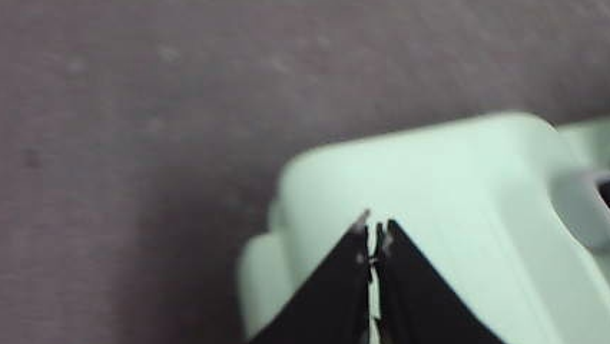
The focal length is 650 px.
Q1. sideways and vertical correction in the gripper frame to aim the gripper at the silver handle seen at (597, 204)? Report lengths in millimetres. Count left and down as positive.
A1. (-101, 83)

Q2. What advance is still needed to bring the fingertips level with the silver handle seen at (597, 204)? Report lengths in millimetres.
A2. 154

